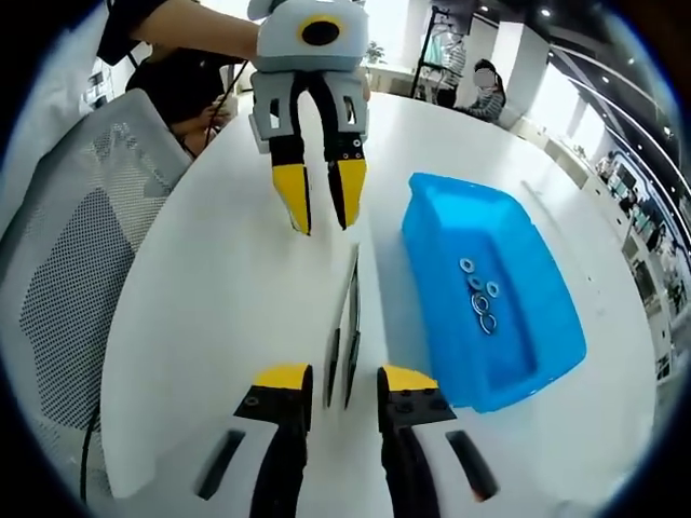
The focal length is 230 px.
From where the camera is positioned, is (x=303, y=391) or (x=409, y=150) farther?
(x=409, y=150)

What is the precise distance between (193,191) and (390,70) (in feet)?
7.28

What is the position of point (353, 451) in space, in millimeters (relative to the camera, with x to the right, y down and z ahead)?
(3, 105, 97)

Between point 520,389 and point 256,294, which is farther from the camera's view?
point 256,294

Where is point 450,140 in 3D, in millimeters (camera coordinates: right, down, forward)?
(206, -248, 373)

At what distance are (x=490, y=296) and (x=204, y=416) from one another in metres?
0.23

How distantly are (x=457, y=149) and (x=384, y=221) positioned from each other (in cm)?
28.6

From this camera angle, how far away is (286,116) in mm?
126

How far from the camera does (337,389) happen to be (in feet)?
0.39

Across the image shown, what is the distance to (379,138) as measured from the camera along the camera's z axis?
0.32 m

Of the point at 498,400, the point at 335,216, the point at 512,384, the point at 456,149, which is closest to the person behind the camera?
the point at 498,400

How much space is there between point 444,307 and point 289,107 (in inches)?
6.46

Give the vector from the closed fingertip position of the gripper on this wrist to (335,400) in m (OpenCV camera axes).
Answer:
(-0.011, 0.017, -0.010)

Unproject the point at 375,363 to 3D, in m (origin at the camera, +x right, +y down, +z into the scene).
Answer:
(0.017, 0.060, 0.131)

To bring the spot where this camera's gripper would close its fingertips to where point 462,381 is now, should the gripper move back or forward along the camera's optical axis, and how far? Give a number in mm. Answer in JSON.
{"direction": "back", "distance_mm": 30}

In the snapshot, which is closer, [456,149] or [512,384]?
[512,384]

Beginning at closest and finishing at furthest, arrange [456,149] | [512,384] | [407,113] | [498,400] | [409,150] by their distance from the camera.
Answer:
[498,400] < [512,384] < [409,150] < [456,149] < [407,113]

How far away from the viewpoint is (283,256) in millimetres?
169

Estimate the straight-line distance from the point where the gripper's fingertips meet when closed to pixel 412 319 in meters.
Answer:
0.05

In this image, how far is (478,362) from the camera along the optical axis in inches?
3.45

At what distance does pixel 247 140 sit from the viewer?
0.28m

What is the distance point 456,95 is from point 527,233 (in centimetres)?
244.0

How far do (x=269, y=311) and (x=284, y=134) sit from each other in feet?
0.39

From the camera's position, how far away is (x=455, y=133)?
41.6 cm

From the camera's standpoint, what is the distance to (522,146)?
55.3cm

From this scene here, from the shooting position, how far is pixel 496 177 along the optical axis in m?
0.31

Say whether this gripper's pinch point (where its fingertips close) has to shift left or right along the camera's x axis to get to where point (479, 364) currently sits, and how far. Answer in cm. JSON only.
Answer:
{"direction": "right", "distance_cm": 5.8}
